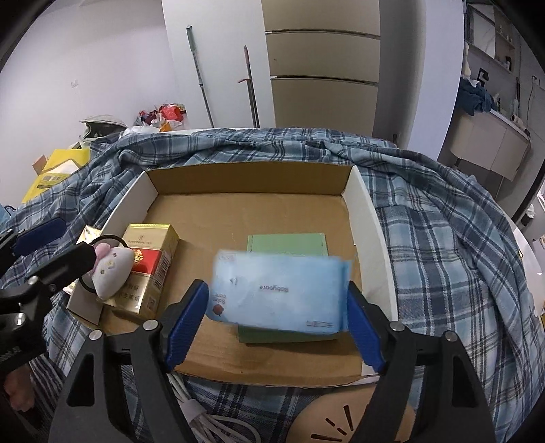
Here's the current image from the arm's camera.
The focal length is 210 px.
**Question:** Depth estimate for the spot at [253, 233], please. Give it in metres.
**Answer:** Its depth is about 0.195 m.

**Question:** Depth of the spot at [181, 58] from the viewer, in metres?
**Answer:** Looks like 1.157 m.

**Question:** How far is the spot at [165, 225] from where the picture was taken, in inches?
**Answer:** The camera is 7.0 in from the spot at [165, 225].

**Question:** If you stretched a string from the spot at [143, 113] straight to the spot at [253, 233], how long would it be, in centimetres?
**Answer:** approx 316.1 cm

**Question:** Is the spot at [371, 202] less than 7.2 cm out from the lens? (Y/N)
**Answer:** N

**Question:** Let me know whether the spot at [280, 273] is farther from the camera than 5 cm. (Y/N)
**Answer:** Y

